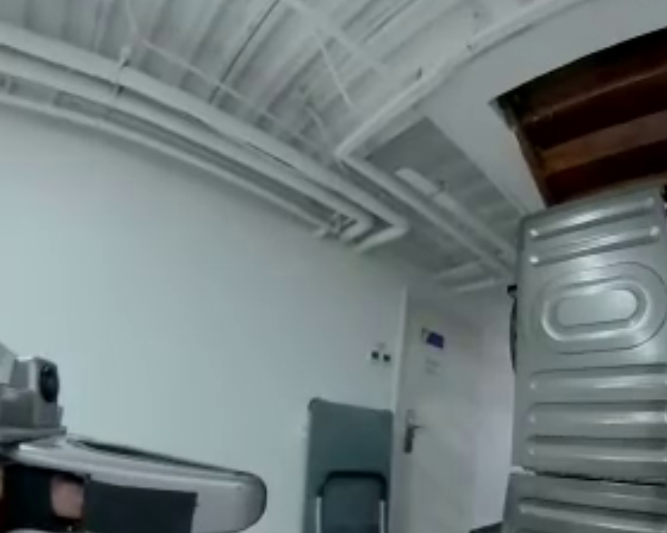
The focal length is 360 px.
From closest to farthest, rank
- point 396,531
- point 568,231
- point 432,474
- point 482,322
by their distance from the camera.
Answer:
point 568,231 → point 396,531 → point 432,474 → point 482,322

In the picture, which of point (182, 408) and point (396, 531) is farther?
point (396, 531)

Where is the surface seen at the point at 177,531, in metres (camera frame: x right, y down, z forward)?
(-0.064, 0.092, 0.108)

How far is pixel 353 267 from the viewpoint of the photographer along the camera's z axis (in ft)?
8.44

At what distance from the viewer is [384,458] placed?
1.99 metres

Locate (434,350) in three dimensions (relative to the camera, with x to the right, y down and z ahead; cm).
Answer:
(82.3, 67.1, 281.3)

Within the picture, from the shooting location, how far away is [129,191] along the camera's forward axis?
187.7cm

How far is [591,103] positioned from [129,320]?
2.27 meters

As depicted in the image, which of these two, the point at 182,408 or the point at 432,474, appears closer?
the point at 182,408

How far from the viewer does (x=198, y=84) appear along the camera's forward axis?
1.99 meters

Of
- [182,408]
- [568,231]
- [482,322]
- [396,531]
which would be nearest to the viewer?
[568,231]

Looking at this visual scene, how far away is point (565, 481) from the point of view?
2.154ft

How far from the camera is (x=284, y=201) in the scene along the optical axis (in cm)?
226.5

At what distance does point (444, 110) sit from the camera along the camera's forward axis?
5.231ft

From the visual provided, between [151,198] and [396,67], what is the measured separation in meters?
1.36

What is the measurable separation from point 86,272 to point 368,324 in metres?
1.69

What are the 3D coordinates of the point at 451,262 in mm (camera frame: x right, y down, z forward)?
(1007, -61, 3063)

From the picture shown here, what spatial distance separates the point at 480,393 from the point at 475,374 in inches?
7.78

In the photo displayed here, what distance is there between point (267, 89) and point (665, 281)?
6.489 ft

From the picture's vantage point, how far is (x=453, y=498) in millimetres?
2465

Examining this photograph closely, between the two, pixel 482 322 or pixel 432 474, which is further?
pixel 482 322

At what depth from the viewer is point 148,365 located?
5.424 ft

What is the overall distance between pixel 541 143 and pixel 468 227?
786 millimetres
